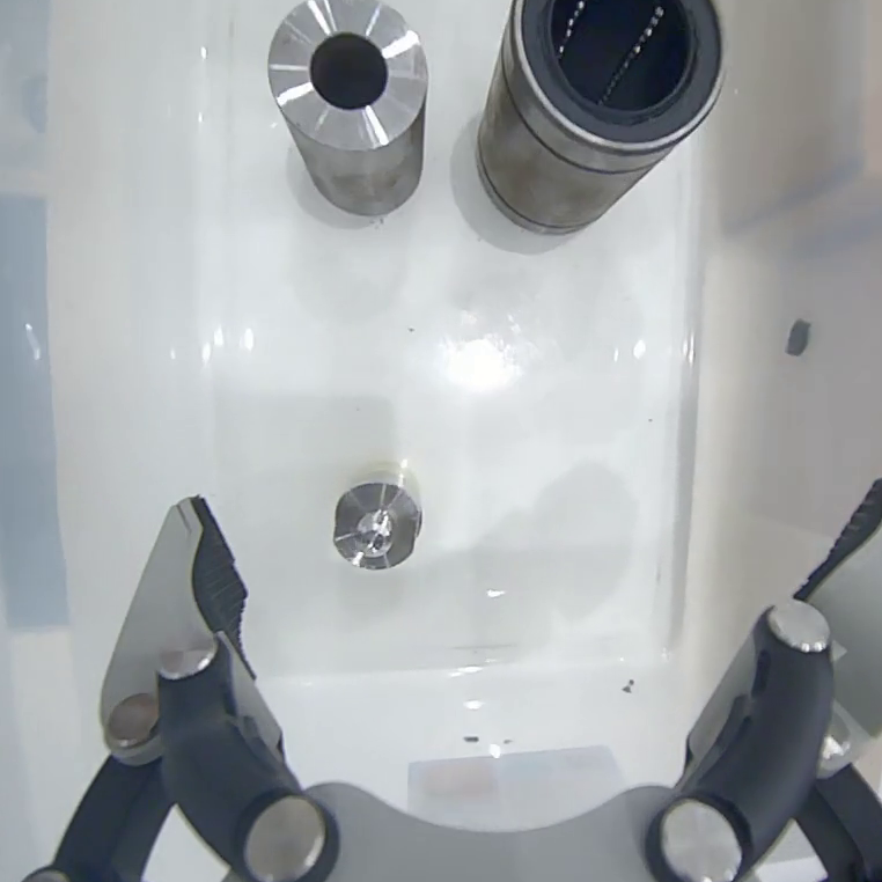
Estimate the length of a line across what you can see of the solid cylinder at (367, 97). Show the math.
Actual size ~ 3.6 cm
Edges: (291, 131), (426, 71)
Size in the image = sqrt((426 - 291)**2 + (131 - 71)**2) = 148 px
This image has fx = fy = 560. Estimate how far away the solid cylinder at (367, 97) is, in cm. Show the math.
Depth = focal length * actual size / size in the image = 560 * 3.6 / 148 = 13.6 cm
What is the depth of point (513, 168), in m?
0.154
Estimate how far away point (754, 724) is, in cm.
7.3
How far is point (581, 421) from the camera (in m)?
0.202
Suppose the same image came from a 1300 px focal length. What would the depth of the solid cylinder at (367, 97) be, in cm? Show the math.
Depth = focal length * actual size / size in the image = 1300 * 3.6 / 148 = 31.6 cm
